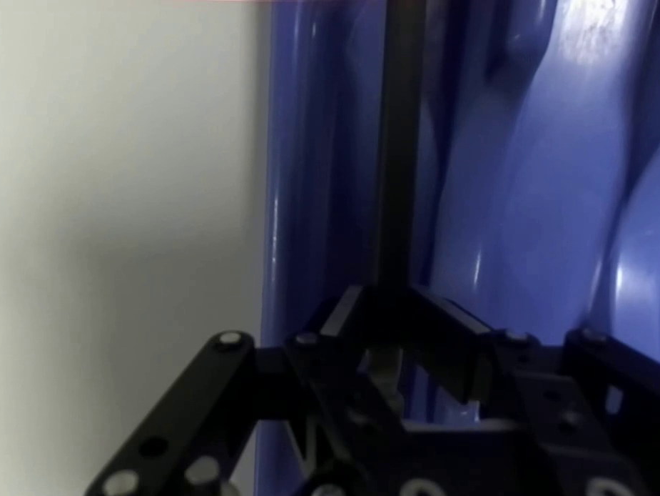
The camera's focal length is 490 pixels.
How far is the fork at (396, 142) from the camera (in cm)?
15.1
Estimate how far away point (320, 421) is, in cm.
9.6
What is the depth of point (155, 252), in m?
0.217
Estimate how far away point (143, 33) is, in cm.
19.0
